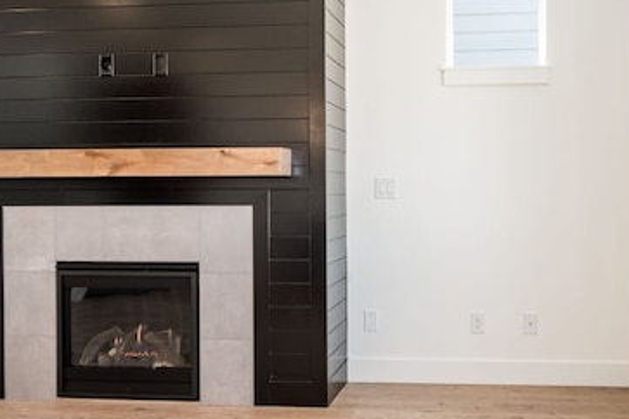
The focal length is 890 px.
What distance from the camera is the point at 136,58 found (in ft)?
15.7

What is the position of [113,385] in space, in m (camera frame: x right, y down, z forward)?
(-1.07, 0.93, 4.87)

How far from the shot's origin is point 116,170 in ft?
15.2

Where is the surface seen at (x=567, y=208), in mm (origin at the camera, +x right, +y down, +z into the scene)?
(1454, -5, 5096)

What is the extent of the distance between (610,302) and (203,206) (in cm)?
236

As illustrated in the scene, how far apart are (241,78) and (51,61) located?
1.07 metres

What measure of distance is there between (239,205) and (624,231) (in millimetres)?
2194

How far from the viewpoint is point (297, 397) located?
15.4 ft

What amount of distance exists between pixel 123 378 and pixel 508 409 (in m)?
2.02

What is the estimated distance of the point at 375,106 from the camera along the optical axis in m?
5.21

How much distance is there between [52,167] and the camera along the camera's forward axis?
471cm

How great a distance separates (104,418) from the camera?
179 inches

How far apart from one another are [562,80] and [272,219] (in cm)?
186

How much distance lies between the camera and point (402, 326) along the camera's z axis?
17.2 ft

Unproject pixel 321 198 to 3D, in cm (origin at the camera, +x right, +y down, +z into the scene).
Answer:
(4, -6, 465)

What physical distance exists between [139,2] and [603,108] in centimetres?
266

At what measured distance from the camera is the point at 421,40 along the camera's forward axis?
515 centimetres

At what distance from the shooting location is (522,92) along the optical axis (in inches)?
200
